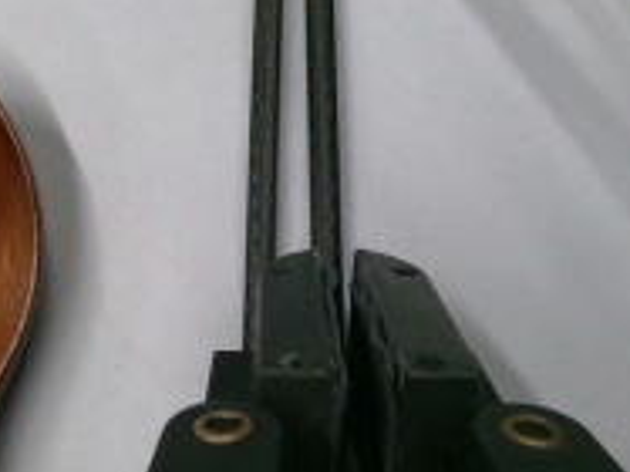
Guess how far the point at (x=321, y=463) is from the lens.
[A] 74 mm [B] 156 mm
A
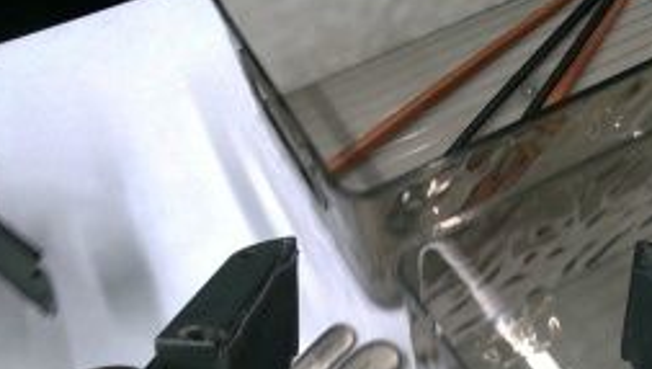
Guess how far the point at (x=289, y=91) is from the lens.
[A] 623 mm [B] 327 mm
B
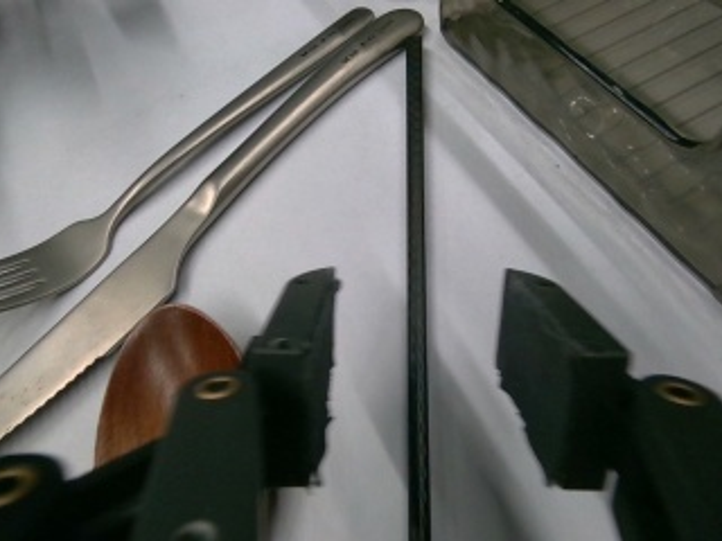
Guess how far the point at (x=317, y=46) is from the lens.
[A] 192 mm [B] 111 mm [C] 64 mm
A
